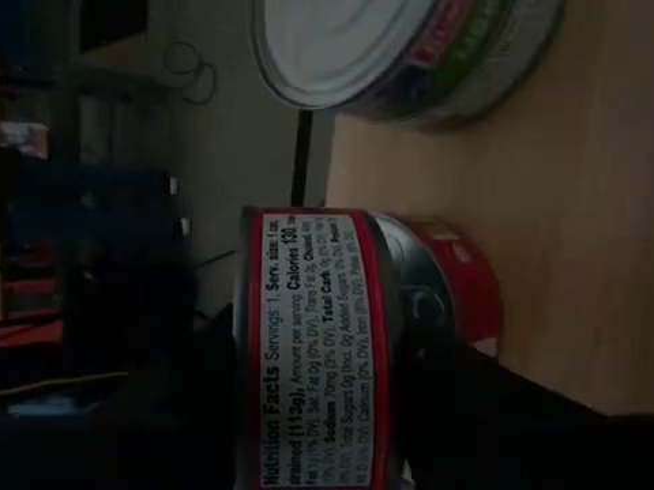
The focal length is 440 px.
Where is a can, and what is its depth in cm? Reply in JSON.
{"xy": [318, 305], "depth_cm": 8.6}
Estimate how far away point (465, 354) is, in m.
0.076
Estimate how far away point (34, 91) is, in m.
2.264
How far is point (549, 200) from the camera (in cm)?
14.2
